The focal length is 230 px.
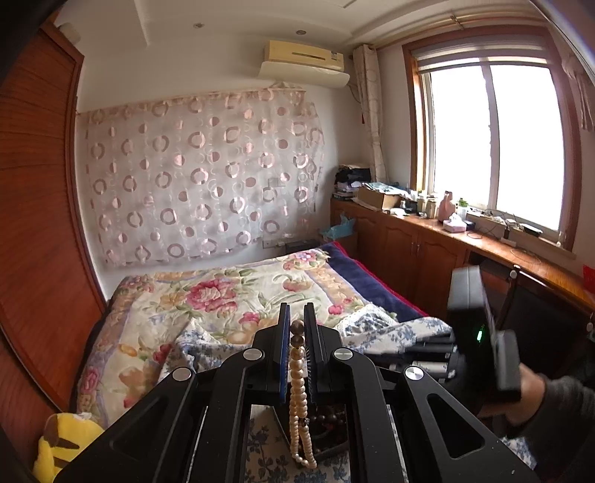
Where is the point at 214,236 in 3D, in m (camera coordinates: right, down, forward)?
(-0.754, -0.154, 2.001)

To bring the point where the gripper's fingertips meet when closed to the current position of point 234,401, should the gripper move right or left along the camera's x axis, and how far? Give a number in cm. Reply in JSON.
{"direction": "left", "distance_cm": 1.7}

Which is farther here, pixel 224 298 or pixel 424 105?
pixel 424 105

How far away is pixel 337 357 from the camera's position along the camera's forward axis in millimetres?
72

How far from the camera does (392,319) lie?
2.950 ft

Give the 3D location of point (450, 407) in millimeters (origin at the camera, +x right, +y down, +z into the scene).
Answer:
(42, 42, 41)

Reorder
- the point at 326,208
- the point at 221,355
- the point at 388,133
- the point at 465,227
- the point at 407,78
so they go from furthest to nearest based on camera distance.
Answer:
the point at 326,208
the point at 388,133
the point at 407,78
the point at 465,227
the point at 221,355

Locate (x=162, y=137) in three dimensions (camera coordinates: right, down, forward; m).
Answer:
(-1.131, -0.971, 1.498)

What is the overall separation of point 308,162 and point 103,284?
7.761 ft

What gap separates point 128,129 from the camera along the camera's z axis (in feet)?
4.350

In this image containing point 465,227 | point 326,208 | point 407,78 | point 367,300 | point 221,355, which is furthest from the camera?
point 326,208

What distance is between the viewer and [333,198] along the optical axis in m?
2.318

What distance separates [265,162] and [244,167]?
200 mm

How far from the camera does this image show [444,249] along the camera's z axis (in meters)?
1.247

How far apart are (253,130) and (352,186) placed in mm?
1077

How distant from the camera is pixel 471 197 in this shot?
1395 millimetres

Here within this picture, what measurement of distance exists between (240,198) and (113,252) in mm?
1331

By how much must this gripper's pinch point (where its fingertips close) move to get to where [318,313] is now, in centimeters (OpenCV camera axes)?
(9.4, 23.1, 85.5)

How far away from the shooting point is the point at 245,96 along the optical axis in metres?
1.653

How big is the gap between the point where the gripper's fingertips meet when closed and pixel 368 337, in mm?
476

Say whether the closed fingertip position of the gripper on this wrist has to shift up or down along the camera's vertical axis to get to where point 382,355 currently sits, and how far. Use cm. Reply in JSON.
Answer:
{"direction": "down", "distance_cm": 7.9}

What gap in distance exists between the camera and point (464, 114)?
1.214 m

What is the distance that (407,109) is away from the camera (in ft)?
5.248

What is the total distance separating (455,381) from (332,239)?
1.811 metres

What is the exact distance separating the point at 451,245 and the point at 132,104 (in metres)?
2.661

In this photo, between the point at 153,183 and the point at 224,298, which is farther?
the point at 153,183

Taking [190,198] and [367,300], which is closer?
[367,300]
